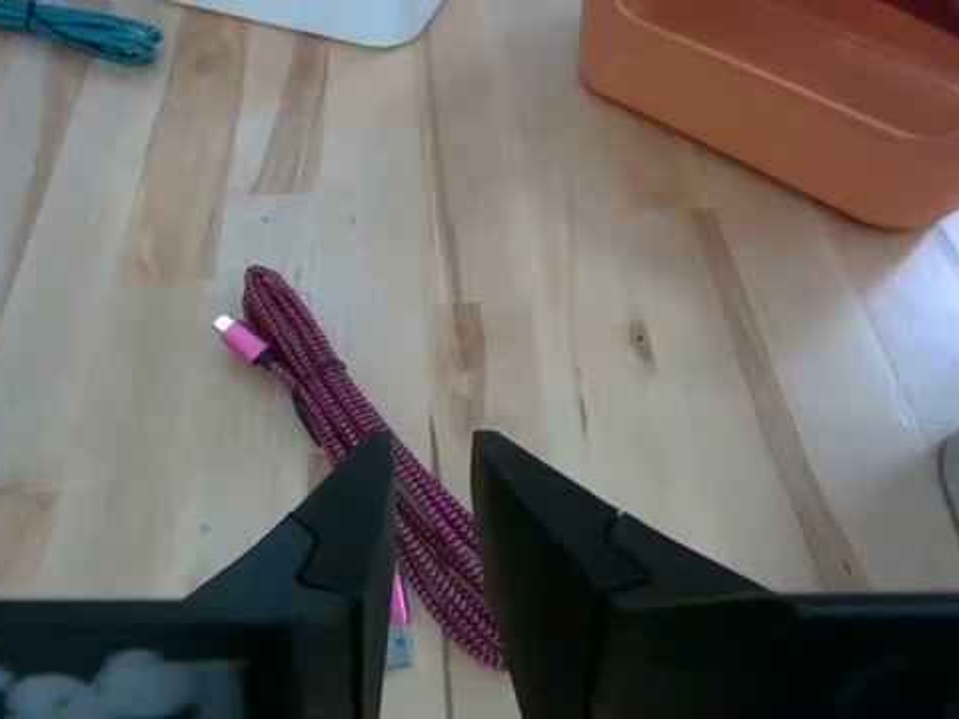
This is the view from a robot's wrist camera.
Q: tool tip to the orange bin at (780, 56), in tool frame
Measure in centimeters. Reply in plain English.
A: 19.8 cm right, 8.5 cm up and 27.7 cm forward in the hand's frame.
